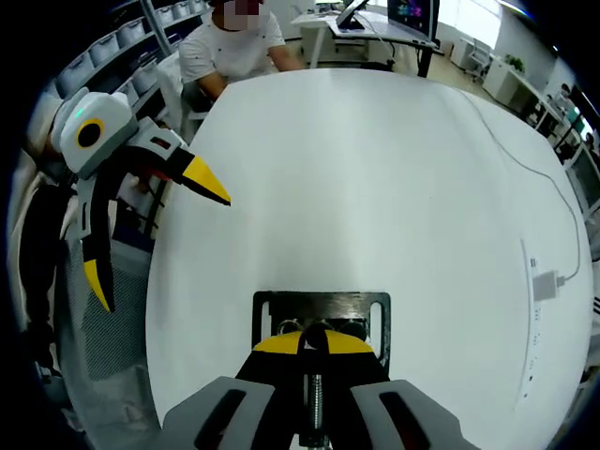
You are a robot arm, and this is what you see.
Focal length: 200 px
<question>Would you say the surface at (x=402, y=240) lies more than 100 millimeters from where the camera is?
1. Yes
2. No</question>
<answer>1. Yes</answer>
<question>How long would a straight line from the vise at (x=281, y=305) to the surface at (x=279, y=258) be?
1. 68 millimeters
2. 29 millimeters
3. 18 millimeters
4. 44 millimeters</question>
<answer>1. 68 millimeters</answer>
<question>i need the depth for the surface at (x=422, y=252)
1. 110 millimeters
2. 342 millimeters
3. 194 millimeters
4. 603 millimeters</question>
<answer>3. 194 millimeters</answer>
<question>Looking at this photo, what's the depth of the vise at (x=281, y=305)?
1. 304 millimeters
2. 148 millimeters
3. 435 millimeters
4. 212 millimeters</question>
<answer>2. 148 millimeters</answer>
